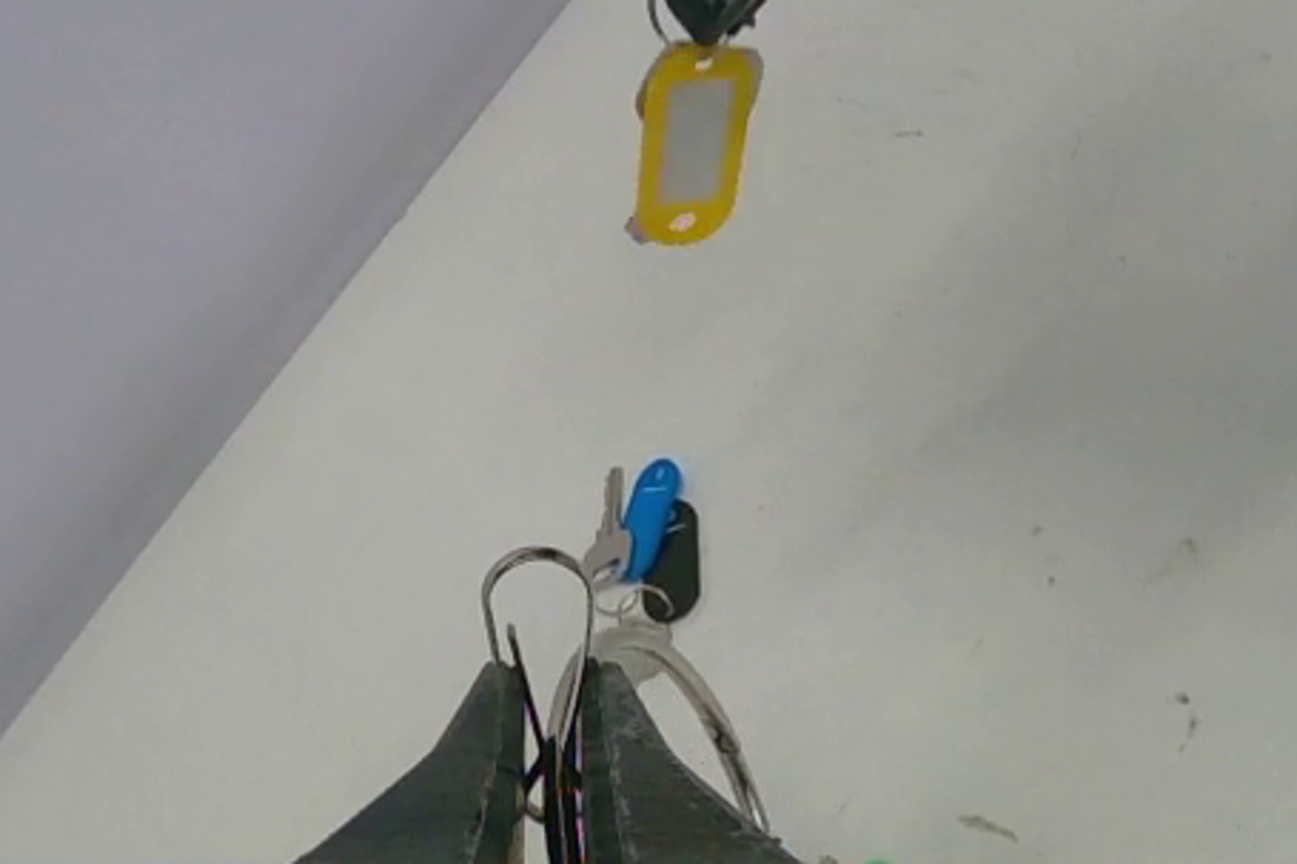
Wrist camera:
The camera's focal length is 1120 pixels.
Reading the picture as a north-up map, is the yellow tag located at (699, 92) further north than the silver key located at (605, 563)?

yes

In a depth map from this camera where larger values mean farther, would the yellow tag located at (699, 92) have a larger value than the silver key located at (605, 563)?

no

